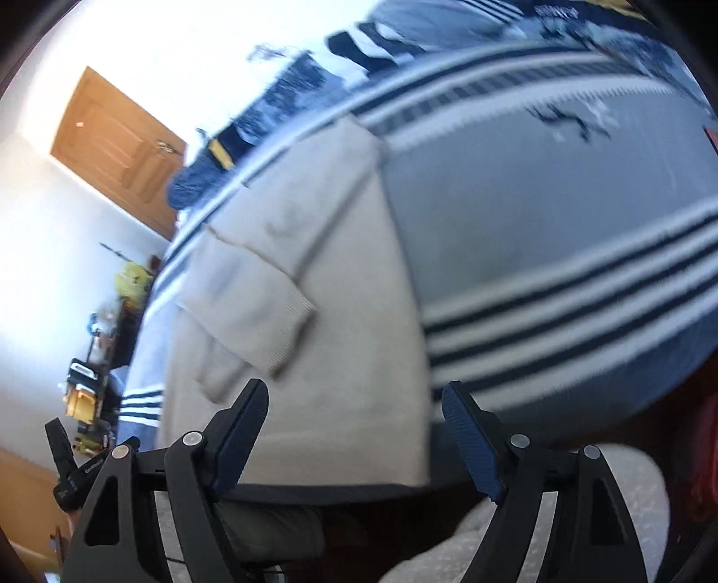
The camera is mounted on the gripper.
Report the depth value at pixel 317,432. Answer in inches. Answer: About 8.6 inches.
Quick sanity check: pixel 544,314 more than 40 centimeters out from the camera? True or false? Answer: False.
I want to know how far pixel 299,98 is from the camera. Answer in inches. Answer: About 29.4 inches.
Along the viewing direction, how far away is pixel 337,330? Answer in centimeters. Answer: About 25.4 centimeters.
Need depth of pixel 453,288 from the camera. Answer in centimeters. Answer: About 21.1 centimeters.
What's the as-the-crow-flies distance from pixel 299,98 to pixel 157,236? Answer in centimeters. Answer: About 238.7 centimeters.
